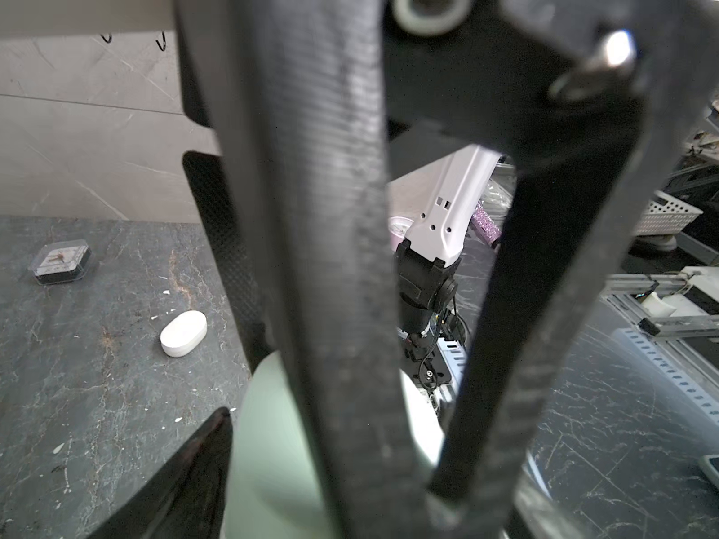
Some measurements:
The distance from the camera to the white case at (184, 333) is 14.9 inches.
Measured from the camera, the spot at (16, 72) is 16.7 inches away.
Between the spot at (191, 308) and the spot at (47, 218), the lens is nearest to the spot at (191, 308).
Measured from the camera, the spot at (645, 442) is 17.1 inches away.
